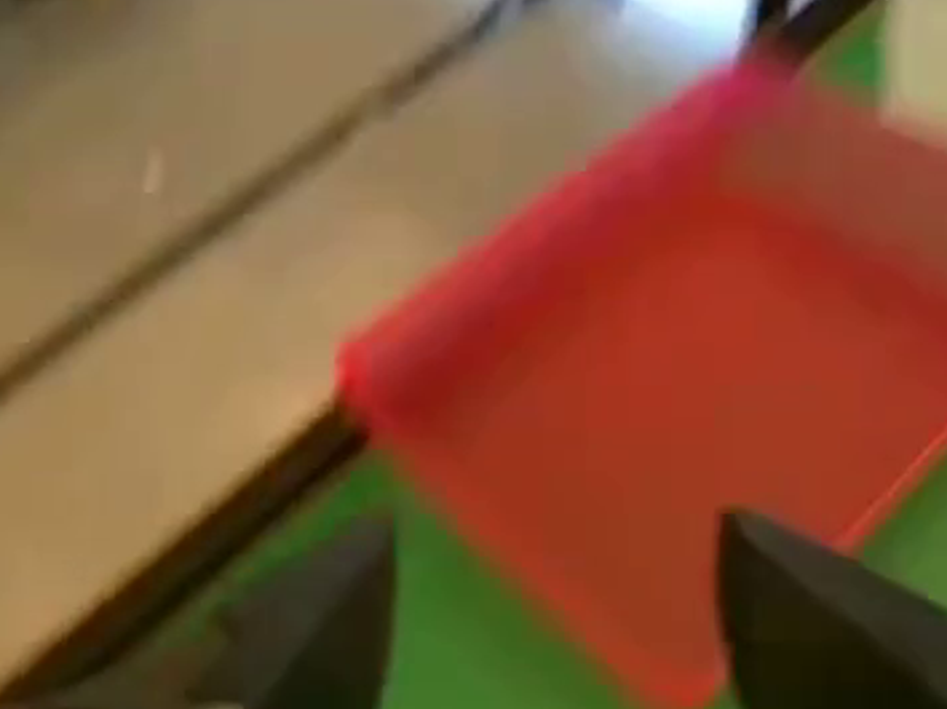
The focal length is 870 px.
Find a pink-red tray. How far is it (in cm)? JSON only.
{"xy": [734, 330], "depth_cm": 39.5}
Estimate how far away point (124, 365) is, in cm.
147.1
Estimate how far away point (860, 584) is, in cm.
8.3
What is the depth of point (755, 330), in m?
0.393
